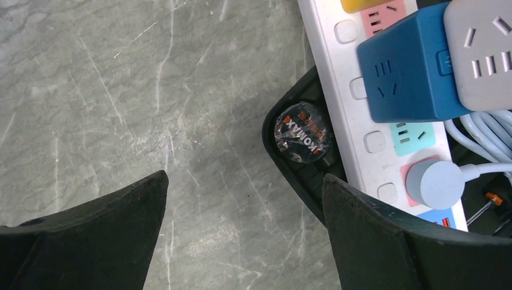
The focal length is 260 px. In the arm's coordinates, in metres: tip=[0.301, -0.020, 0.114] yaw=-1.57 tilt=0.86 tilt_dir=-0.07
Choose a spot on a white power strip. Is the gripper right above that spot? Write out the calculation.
White power strip: pixel (375, 167)
Where the gripper would land: (240, 161)
Error right in the image ~ 0.101 m
Error up in the image ~ 0.001 m
Image right, in the arm's axes = (cos(yaw), sin(yaw)) = (cos(-1.57), sin(-1.57)) = (0.001, -1.000)
Image up, in the arm's axes = (-sin(yaw), cos(yaw)) = (1.000, 0.001)
Move = error right * image right + error up * image up = 0.101 * (0.001, -1.000) + 0.001 * (1.000, 0.001) = (0.001, -0.101) m
New position = tip + move = (0.301, -0.020) + (0.001, -0.101) = (0.302, -0.121) m
Distance to move = sqrt(0.001**2 + (-0.101)**2) = 0.101 m
Lined up (within 0.02 m)? 0.101 >= 0.02, so no
